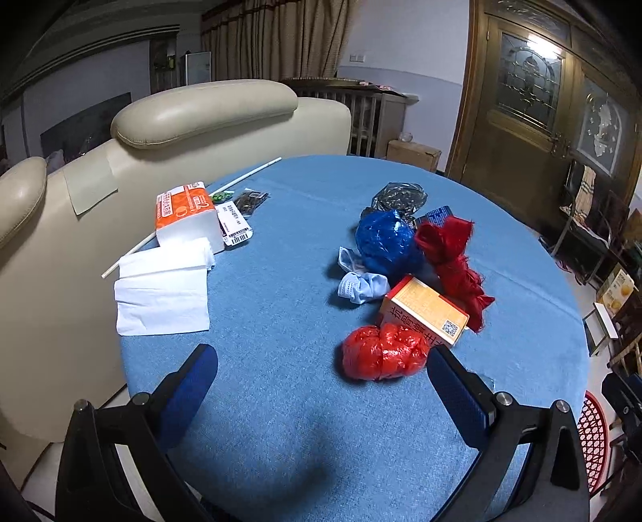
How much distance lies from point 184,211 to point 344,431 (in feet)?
1.00

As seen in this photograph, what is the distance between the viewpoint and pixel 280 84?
55.7 cm

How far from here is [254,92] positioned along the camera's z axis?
0.48 m

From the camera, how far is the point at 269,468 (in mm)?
147

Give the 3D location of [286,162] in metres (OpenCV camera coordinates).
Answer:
(-0.090, -0.312, 0.629)

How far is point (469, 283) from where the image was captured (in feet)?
0.70

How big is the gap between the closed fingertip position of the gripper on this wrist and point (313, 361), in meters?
0.10

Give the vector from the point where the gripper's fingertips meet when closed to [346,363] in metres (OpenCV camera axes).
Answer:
(0.023, 0.040, 0.071)

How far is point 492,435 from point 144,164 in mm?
589

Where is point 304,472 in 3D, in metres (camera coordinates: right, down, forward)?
(-0.012, 0.152, 0.147)

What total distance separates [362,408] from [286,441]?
7.0 cm

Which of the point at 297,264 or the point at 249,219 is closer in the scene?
the point at 297,264

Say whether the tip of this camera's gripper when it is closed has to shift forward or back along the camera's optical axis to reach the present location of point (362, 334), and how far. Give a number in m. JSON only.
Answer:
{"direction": "forward", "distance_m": 0.076}

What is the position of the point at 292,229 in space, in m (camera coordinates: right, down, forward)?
(-0.042, -0.074, 0.383)

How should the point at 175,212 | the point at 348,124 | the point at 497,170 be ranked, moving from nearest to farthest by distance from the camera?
the point at 175,212 → the point at 348,124 → the point at 497,170

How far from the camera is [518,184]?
174.1 cm

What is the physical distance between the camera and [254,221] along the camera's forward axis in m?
0.40

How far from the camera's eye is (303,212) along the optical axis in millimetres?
422

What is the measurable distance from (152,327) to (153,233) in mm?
213

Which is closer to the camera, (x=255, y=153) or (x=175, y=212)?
(x=175, y=212)

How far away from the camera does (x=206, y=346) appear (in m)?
0.10

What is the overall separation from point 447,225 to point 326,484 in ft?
0.78

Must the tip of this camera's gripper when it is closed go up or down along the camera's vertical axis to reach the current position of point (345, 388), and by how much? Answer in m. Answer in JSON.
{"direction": "down", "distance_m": 0.066}

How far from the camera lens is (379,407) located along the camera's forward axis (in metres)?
0.19

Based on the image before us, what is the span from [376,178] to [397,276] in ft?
1.28

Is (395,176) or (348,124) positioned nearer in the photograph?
(395,176)

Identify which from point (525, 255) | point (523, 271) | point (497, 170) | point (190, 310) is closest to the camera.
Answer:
point (190, 310)
